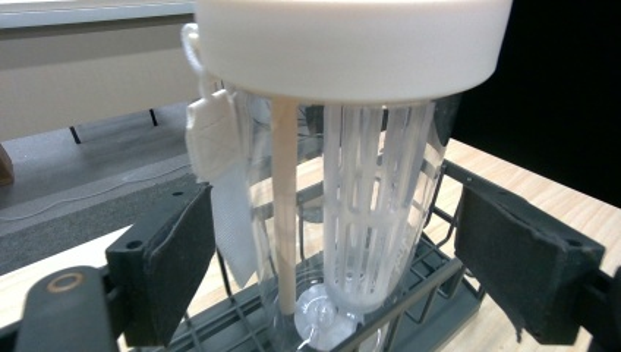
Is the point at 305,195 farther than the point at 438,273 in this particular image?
No

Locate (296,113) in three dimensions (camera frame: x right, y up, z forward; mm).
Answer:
(-3, 15, 77)

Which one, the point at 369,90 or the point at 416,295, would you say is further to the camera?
the point at 416,295

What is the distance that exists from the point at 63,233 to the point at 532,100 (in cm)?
153.2

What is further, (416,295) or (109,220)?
(109,220)

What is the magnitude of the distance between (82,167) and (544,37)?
182.3 cm

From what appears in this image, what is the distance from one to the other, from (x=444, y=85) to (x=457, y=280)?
0.187 meters

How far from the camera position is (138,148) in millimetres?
1681

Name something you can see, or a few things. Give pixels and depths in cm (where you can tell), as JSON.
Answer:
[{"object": "bottle", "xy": [366, 220]}, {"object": "white lid", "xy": [352, 44], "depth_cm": 6.2}]

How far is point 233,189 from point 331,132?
67mm

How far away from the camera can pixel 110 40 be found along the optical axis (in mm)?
1151

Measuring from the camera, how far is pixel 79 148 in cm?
166.6

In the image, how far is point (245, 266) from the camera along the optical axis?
0.523 ft

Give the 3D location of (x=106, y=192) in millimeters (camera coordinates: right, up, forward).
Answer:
(-897, -72, 1385)

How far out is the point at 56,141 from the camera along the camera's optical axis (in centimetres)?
172.4

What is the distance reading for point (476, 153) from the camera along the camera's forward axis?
1.399ft

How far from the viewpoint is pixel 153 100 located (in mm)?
1360

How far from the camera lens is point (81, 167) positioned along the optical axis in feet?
5.012
